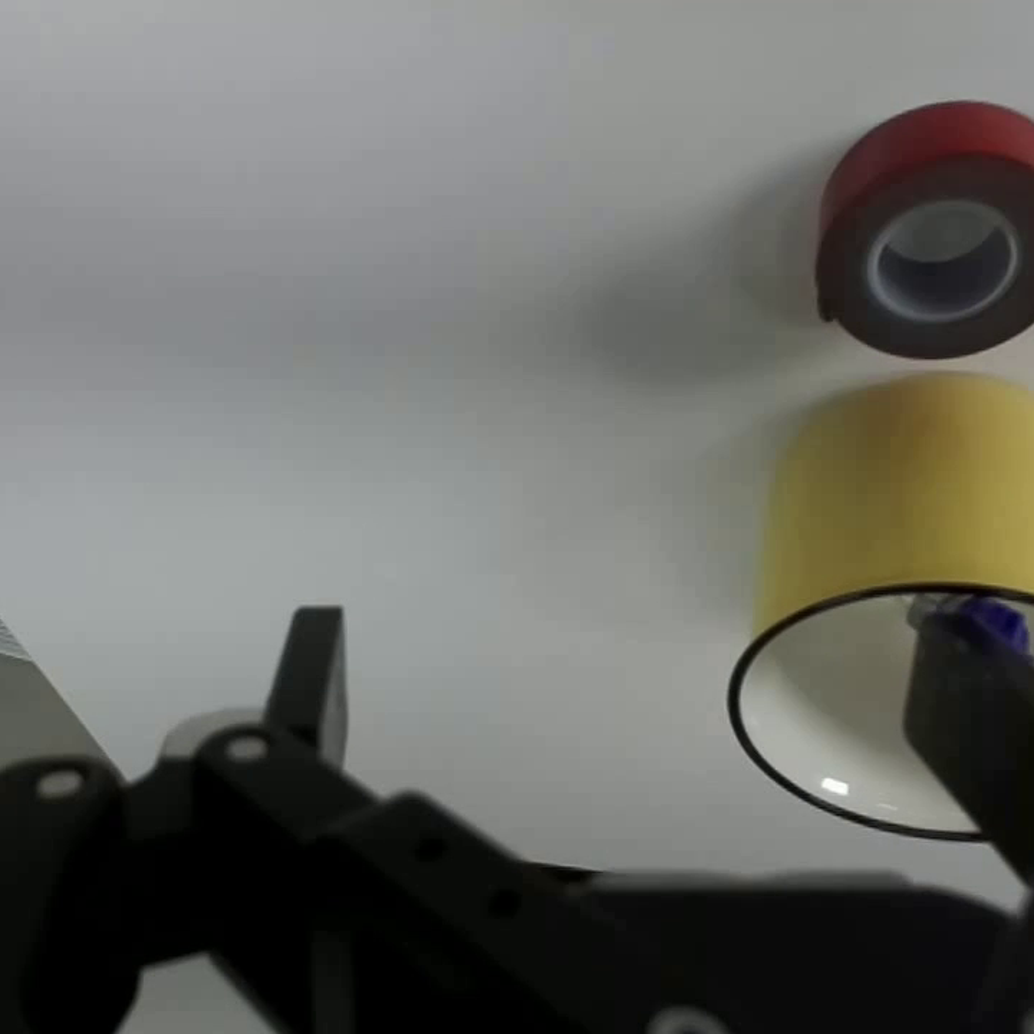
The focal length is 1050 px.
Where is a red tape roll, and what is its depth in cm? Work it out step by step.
Position in the image: (951, 224)
Opposite edges: (948, 102), (948, 356)
Apparent span = 356 - 102 = 254 px
Actual span ≈ 5.6 cm
Depth = focal length × actual span / apparent span = 1050 × 5.6 / 254 = 23.1 cm
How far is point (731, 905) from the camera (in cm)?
9.4
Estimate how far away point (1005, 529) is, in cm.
23.1
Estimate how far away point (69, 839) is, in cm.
9.9
